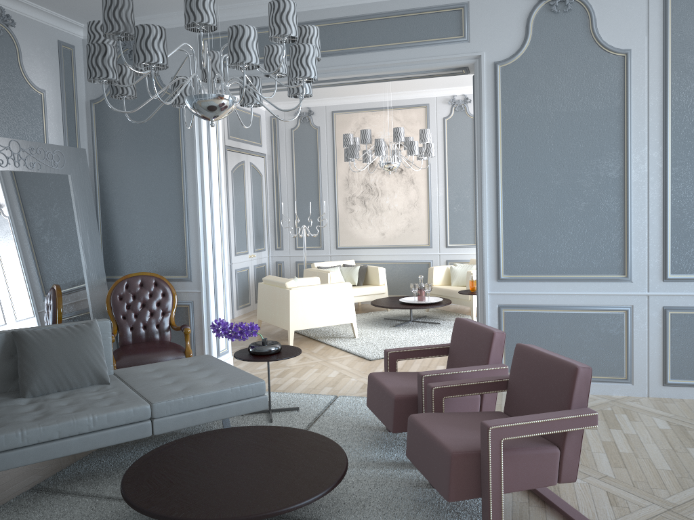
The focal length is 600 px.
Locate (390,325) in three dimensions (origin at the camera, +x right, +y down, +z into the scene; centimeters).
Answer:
(46, 81, 642)

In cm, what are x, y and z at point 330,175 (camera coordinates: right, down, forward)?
(-22, -99, 806)

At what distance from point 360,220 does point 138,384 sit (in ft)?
16.8

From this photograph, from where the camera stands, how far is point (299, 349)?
3.71m

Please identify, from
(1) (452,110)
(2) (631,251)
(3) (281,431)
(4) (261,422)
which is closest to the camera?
(3) (281,431)

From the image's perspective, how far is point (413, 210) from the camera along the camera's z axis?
7792 millimetres

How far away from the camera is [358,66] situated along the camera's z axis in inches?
164

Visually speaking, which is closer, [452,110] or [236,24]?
[236,24]

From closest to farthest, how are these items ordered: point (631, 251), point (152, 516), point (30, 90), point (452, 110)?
1. point (152, 516)
2. point (631, 251)
3. point (30, 90)
4. point (452, 110)

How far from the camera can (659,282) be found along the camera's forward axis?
12.3 feet

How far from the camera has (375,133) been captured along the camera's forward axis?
785 cm

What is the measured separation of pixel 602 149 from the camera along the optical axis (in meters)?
3.79

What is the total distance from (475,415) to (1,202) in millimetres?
3222

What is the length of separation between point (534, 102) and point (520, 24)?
1.67ft

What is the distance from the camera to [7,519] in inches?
97.5

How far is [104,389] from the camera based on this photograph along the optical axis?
3.06 m

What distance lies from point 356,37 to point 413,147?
2.00m

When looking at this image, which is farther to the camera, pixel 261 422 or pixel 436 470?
pixel 261 422

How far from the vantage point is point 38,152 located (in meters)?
4.21

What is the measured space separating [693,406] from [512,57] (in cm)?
243

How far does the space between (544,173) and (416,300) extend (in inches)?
114

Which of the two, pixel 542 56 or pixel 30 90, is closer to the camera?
pixel 542 56

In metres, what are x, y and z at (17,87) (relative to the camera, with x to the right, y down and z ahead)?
(-2.25, -1.11, 4.11)
